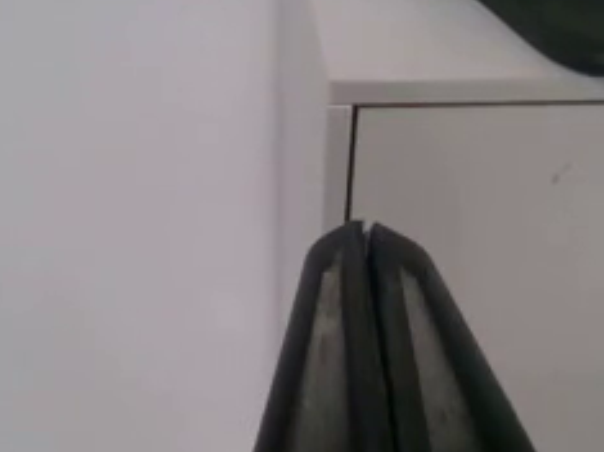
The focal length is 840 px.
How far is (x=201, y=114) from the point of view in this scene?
687mm

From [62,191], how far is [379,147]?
17.01 inches

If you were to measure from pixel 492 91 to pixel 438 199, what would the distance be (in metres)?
0.054

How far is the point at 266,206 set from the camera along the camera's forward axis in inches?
29.20

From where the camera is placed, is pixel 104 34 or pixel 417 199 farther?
pixel 104 34

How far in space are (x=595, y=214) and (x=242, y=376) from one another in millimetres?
534

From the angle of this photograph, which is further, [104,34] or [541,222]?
[104,34]

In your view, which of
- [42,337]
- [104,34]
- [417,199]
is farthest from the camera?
[42,337]

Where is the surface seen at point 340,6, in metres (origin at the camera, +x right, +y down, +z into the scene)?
(0.017, -0.102, 0.399)

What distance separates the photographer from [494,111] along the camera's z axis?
35.6 centimetres

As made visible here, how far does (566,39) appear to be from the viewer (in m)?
0.355

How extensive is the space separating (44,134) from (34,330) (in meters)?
0.217

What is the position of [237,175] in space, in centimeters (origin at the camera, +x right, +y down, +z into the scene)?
(-5.7, -4.2, 72.2)

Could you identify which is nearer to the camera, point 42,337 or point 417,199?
point 417,199

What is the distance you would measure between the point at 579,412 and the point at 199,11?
0.395 m

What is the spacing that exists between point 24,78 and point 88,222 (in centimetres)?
13.9

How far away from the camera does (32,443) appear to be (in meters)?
0.897

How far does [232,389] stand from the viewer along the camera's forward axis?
0.873 metres

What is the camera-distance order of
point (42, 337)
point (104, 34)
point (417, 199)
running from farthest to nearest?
point (42, 337)
point (104, 34)
point (417, 199)

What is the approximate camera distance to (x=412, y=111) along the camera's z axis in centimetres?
35.1

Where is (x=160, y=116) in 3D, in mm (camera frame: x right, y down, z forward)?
(-117, -88, 686)

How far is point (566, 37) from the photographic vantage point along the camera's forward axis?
355 mm

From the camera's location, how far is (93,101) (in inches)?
26.58
